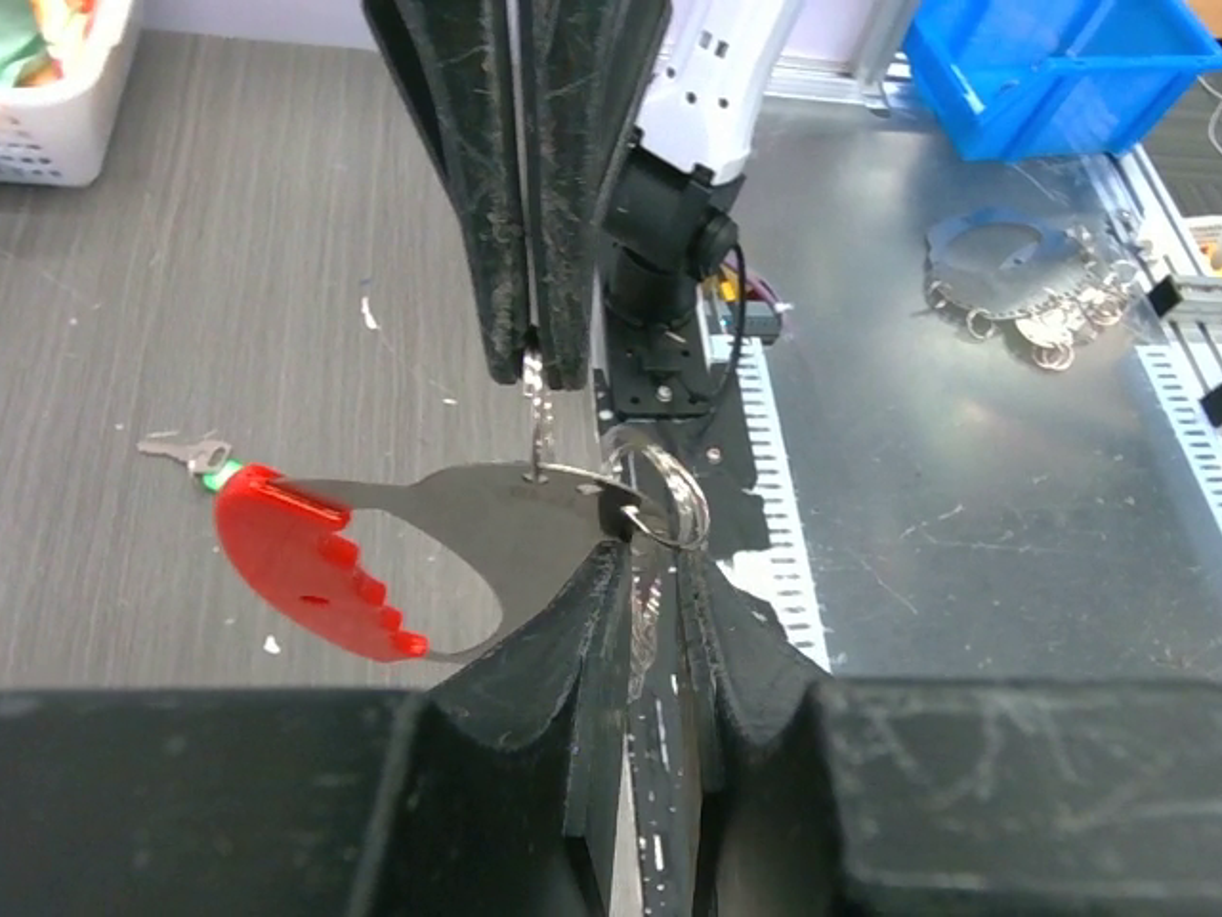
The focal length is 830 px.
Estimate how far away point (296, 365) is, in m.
0.535
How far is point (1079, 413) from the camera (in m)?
0.644
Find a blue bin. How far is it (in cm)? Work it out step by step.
Pixel: (1053, 77)
Edge pixels: (915, 81), (1192, 81)
Size in pixels = 1192 − 915 = 277 px
Physical size ≈ 24.3 cm
Distance = focal length × physical size / size in pixels = 830 × 24.3 / 277 = 72.8 cm
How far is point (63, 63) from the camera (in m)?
0.502
